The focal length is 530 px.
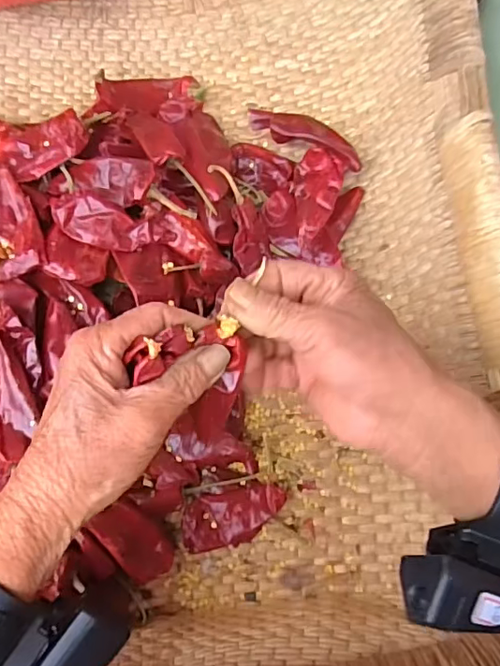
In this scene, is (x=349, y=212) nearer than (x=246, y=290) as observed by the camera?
No

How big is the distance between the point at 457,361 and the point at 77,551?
28.0 cm

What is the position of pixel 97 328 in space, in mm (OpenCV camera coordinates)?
(-71, -2, 250)

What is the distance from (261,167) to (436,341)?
19.5 cm

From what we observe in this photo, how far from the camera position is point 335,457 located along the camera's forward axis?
40.0cm

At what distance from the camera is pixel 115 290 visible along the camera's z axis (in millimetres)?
398

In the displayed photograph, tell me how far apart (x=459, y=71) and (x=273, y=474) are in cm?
32.4

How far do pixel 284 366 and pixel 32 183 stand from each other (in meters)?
0.230

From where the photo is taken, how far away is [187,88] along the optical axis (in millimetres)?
436

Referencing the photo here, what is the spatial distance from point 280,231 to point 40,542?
0.272m

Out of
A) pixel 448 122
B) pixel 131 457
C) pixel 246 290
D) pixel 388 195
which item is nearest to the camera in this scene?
pixel 131 457

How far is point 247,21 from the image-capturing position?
0.455 m

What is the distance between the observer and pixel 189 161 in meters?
0.387

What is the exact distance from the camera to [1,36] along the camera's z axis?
0.430 meters

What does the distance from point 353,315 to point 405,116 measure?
0.829 ft

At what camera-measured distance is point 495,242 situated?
1.153 ft

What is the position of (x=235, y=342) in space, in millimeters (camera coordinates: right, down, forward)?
(-7, 5, 269)

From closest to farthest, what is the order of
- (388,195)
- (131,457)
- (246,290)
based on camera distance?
(131,457)
(246,290)
(388,195)

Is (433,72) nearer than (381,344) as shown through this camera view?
No

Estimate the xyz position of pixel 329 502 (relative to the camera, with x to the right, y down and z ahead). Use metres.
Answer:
(0.058, 0.125, 0.393)

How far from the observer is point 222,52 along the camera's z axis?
0.455 m

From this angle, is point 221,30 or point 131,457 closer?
point 131,457

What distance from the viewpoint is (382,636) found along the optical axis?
1.035 ft
